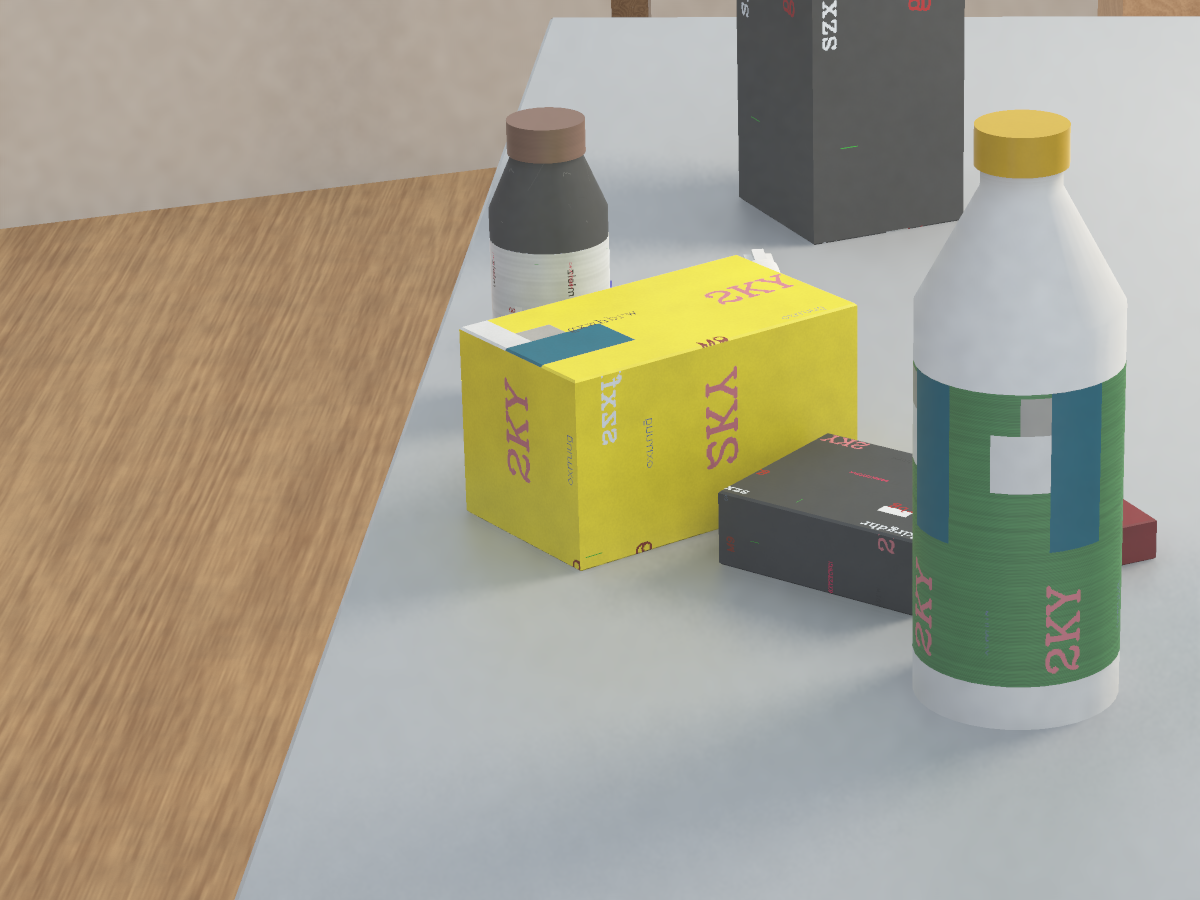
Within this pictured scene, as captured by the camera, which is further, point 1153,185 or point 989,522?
point 1153,185

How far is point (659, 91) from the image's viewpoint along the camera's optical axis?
1983 mm

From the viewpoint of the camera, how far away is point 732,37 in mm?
2068

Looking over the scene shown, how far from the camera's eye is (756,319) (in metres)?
1.468

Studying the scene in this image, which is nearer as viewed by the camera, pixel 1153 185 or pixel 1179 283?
pixel 1179 283

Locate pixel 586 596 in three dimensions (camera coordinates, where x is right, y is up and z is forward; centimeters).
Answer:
(-0.5, -5.1, 142.2)

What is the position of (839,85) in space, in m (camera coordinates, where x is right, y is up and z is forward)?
(0.101, 0.154, 1.743)

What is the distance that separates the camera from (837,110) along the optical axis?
1746 millimetres

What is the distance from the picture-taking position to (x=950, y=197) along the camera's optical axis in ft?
5.852

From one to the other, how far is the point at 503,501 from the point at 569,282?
120 millimetres

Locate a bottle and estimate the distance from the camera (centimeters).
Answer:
[1018,447], 127.8 centimeters

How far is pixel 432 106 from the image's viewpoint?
173.50 inches

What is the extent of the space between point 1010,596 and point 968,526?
0.086 ft

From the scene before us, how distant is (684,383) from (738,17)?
0.388m

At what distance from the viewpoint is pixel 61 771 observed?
3093 mm

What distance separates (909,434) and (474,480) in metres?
0.178

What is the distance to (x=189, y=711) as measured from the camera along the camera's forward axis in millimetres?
3186

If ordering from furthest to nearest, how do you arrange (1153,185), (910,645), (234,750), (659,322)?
(234,750) → (1153,185) → (659,322) → (910,645)
